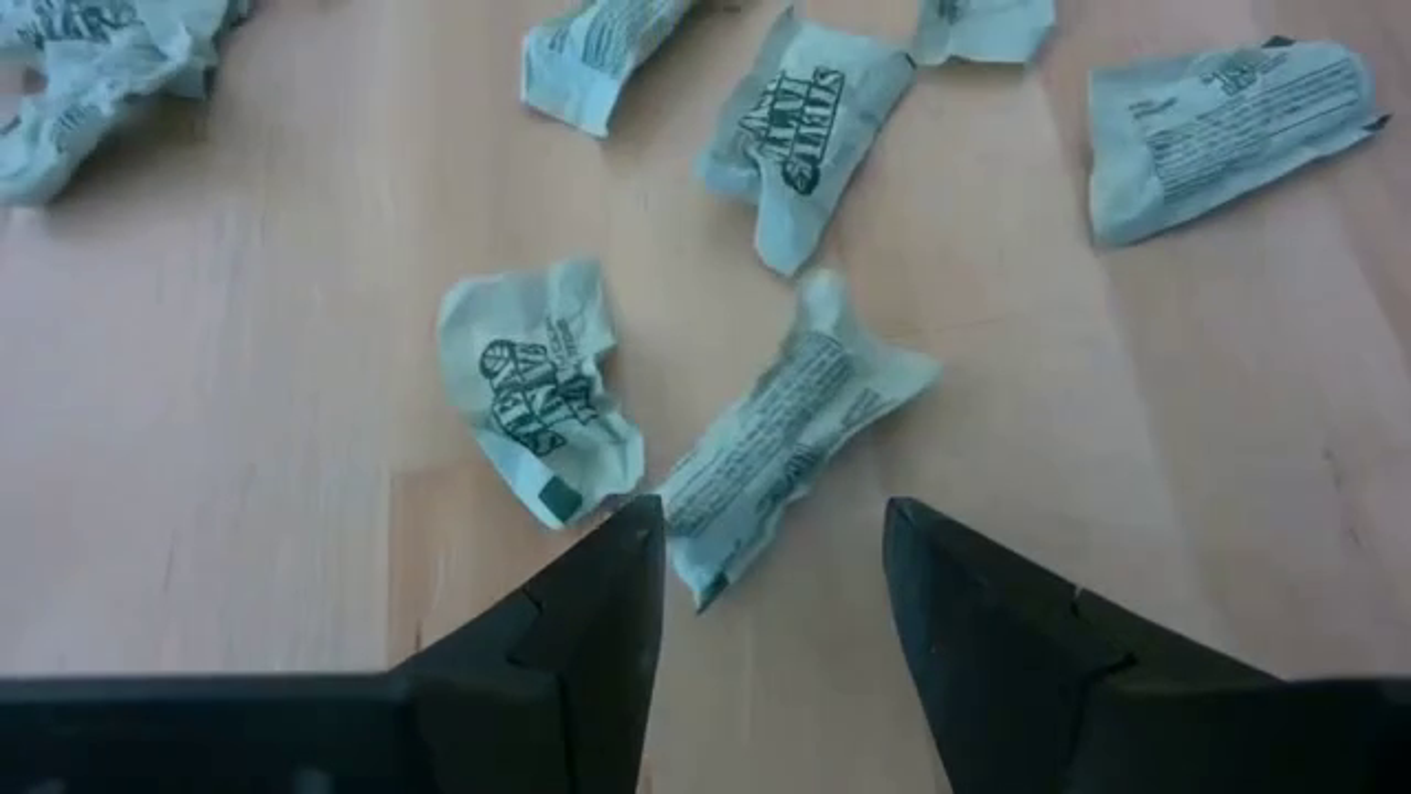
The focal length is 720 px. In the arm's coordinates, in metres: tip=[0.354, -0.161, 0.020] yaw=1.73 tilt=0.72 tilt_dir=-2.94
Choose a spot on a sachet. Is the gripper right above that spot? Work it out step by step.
Sachet: pixel (788, 426)
Where the gripper would land: (776, 537)
Offset right in the picture ≈ 0.002 m
Offset up in the picture ≈ 0.017 m
Picture right, in the arm's axes = (cos(yaw), sin(yaw)) = (cos(1.73), sin(1.73)) = (-0.159, 0.987)
Picture up, in the arm's axes = (-sin(yaw), cos(yaw)) = (-0.987, -0.159)
Move = offset right × picture right + offset up × picture up = 0.002 × (-0.159, 0.987) + 0.017 × (-0.987, -0.159) = (-0.017, -0.001) m
Target = tip + move = (0.354, -0.161) + (-0.017, -0.001) = (0.337, -0.162) m
Length of the move = √((-0.017)² + (-0.001)²) = 0.017 m
Lined up (within 0.02 m)? 0.017 < 0.02, so yes
